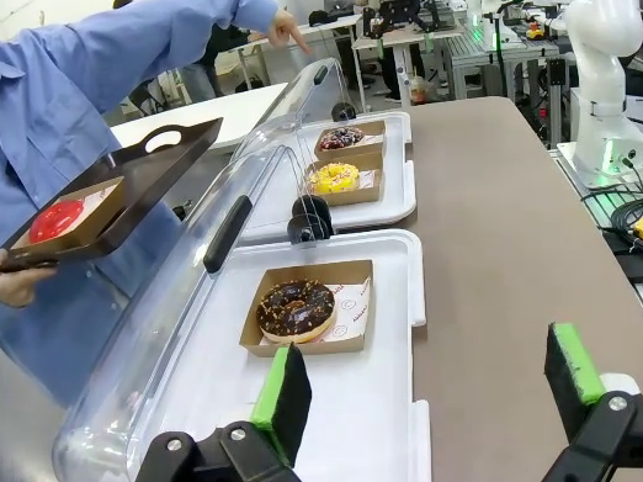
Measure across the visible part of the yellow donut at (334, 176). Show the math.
True size ≈ 8.7 cm
Edge pixels: (309, 181), (359, 174)
Size in the image = √((359 − 309)² + (181 − 174)²) = 50 px
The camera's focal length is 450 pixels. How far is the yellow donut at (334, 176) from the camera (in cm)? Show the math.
Distance from the camera = focal length × true size ÷ size in the image = 450 × 8.7 ÷ 50 = 78.3 cm
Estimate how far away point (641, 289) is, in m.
0.649
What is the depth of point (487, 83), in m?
2.526
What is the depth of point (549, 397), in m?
0.379
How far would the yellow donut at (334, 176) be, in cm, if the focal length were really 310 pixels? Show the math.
Distance from the camera = focal length × true size ÷ size in the image = 310 × 8.7 ÷ 50 = 53.9 cm
